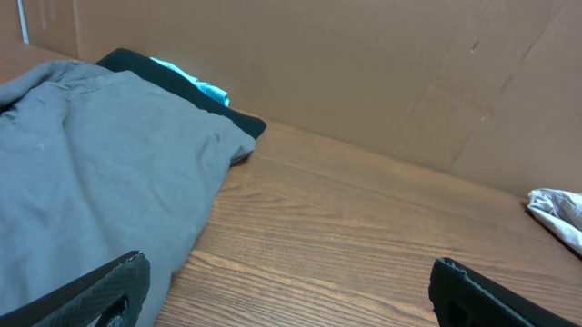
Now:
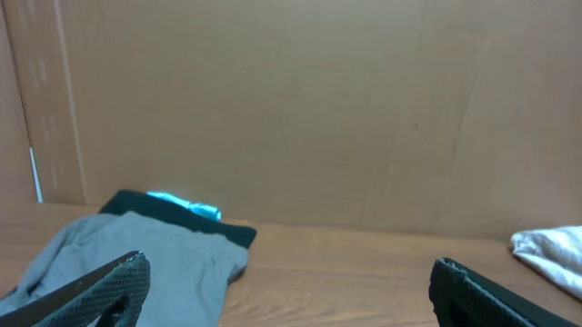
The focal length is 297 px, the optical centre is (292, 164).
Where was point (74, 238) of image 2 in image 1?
[60, 77]
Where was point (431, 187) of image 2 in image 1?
[464, 122]
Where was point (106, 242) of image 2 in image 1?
[98, 93]
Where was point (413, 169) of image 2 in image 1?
[452, 96]
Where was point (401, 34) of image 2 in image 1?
out of view
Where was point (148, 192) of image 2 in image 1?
[152, 57]
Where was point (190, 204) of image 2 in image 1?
[197, 81]
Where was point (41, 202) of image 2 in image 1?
[27, 43]
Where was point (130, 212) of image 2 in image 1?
[128, 71]
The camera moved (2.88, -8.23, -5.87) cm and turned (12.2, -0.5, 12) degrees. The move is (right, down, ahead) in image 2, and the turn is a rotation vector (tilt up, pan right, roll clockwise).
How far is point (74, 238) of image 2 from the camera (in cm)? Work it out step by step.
In image 1: (60, 77)
Lens distortion: small
With the camera's turn undone = (60, 77) rotated by (-12.2, 0.5, -12) degrees = (63, 190)
Disparity in y = 190 - 238 = -48 px
Pixels from centre = 190 - 164 = 26 px
Depth = (focal length * move down - pixels from centre * move ahead) / disparity = (297 * (-8.23) - 26 * (-5.87)) / (-48) = (-2444.31 - (-152.62)) / (-48) = -2291.69 / (-48) = 47.7 cm
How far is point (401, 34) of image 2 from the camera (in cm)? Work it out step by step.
In image 1: out of view, so can't triangulate
Depth: about 54.5 cm
